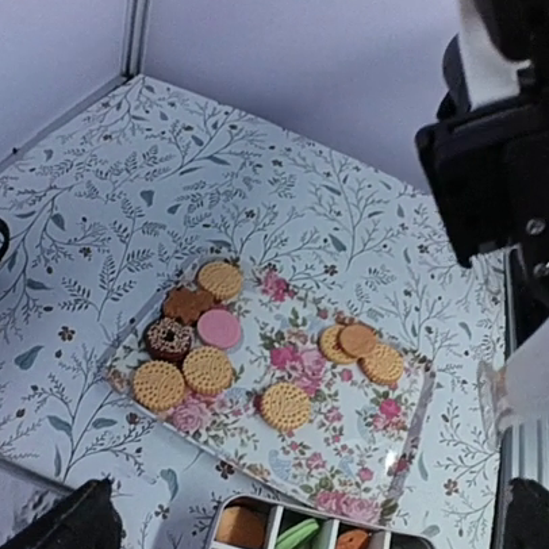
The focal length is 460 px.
To reach the cookie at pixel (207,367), which vertical direction in the picture must the tray at pixel (342,464) travel?
=> up
Getting the tray at pixel (342,464) to the cookie means moving it which way on screen, right or left?
=> left
